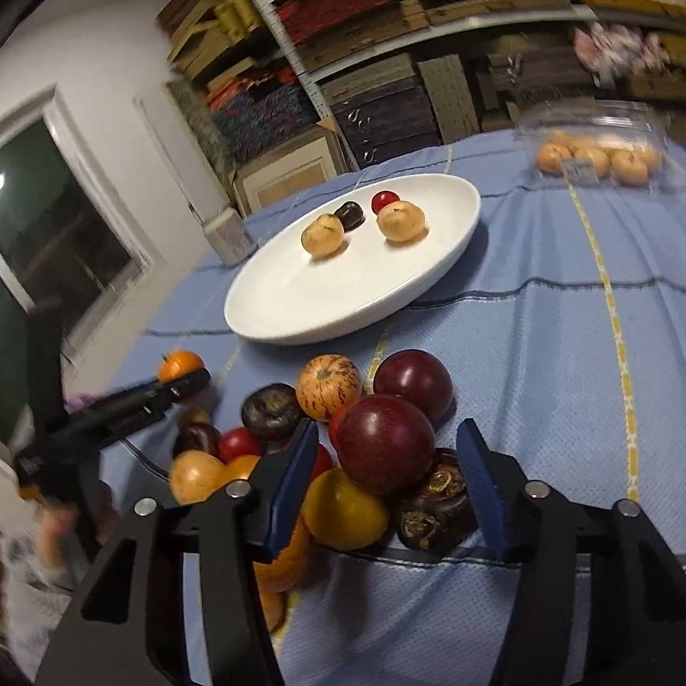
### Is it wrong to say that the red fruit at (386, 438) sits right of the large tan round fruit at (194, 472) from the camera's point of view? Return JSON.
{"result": "no"}

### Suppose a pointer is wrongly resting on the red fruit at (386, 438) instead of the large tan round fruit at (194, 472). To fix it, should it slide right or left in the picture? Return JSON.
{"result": "left"}

